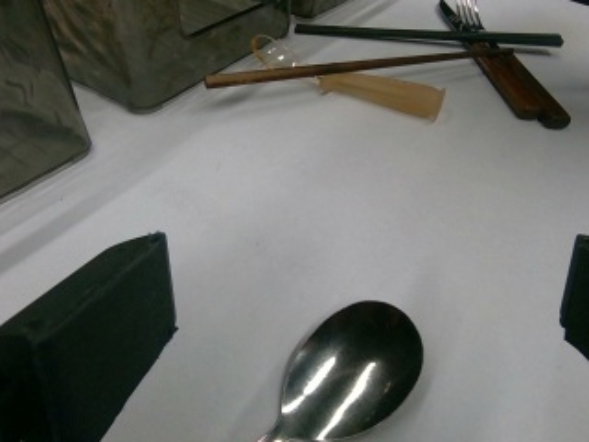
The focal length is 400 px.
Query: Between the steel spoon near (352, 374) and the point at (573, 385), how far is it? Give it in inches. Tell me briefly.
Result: Best guess: 3.5 in.
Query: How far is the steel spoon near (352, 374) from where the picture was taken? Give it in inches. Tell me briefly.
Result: Looks like 5.2 in.
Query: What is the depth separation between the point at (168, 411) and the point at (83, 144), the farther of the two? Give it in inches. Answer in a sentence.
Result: That's about 2.8 in.
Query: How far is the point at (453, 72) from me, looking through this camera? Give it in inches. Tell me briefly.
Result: Somewhere near 11.8 in.
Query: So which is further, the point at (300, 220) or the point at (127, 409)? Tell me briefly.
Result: The point at (300, 220).
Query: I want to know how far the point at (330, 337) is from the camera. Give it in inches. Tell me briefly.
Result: 5.4 in.
